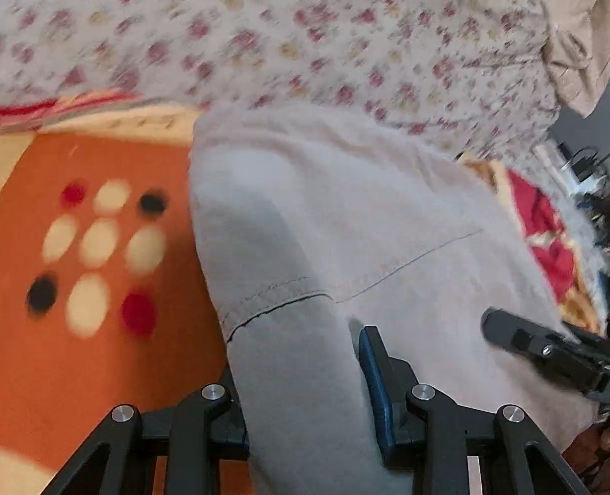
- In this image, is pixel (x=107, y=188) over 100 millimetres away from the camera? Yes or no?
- yes
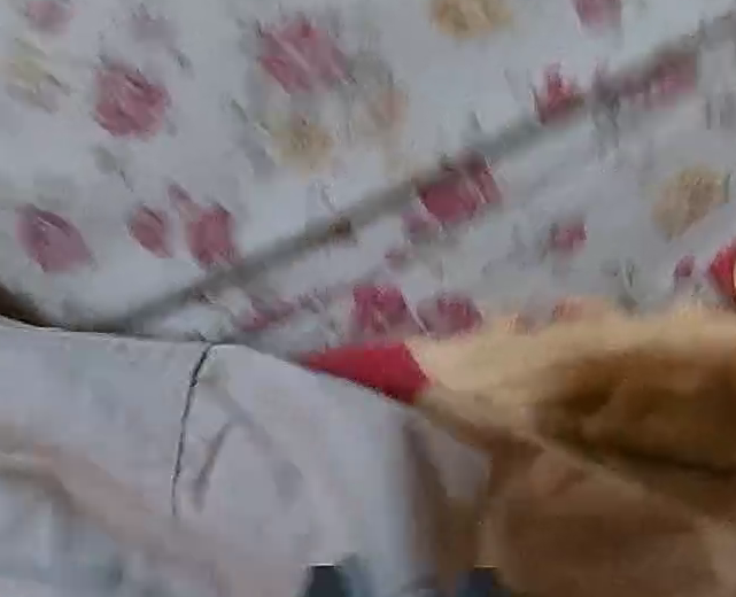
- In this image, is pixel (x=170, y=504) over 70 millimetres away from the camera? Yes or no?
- yes
